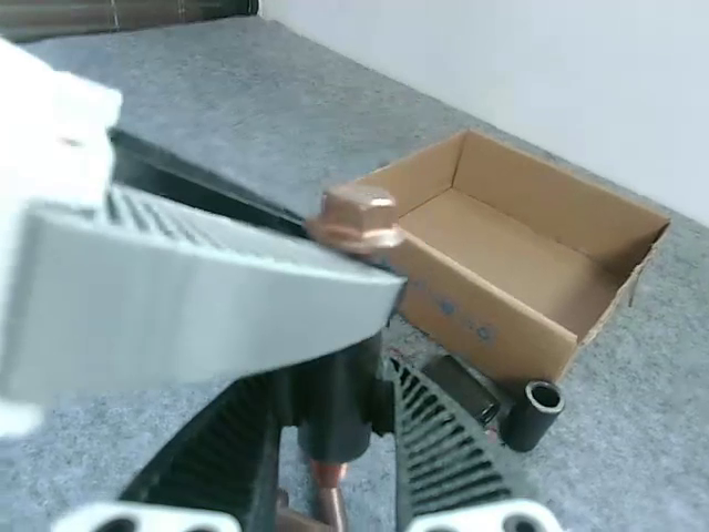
the dark sleeve near 332,427 distance to camera:
116 mm
pixel 541,280 distance to camera:
326 mm
pixel 584,413 distance to camera:
250 mm
pixel 431,31 distance to camera:
513 mm
pixel 309,57 distance to camera:
601 mm
pixel 480,338 distance to camera:
247 mm
camera range to pixel 309,446:
121 mm
